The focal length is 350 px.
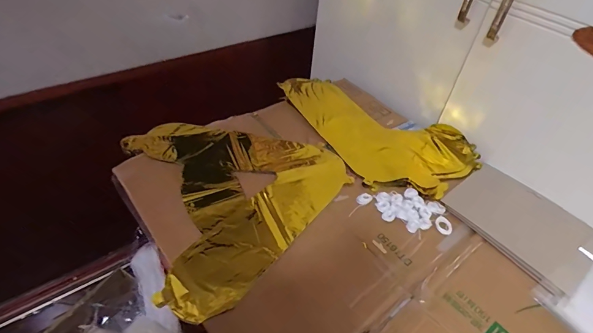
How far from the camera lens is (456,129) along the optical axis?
2.337 feet

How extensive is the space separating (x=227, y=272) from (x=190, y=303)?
0.06 metres

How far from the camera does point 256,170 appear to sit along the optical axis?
62.3 cm

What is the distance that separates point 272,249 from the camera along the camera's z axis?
20.03 inches

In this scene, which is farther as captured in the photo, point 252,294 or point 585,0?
point 585,0

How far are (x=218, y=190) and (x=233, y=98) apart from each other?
0.61 meters

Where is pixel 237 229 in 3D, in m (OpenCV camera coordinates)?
(-0.090, 0.096, 0.534)

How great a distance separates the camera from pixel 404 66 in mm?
837

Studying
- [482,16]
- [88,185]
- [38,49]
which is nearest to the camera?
[38,49]

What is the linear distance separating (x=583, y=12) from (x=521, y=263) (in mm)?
410

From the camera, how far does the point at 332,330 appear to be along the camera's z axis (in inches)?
17.57

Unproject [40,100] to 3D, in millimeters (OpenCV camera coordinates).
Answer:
(-612, -159, 833)

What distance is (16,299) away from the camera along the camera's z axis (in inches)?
47.01

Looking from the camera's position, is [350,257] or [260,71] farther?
[260,71]

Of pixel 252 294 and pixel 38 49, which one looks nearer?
pixel 252 294

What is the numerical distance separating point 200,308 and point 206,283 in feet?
0.11

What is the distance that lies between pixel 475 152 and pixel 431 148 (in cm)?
7.9

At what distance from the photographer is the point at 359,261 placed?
51.3cm

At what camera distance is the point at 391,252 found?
531mm

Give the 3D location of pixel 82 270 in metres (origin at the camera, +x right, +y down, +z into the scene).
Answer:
(-0.789, 0.383, 1.284)

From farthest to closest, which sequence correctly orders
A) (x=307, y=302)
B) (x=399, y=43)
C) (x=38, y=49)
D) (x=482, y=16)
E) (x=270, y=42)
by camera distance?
(x=270, y=42) → (x=399, y=43) → (x=482, y=16) → (x=38, y=49) → (x=307, y=302)

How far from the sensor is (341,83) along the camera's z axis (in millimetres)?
881

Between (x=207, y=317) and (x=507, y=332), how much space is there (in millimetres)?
392
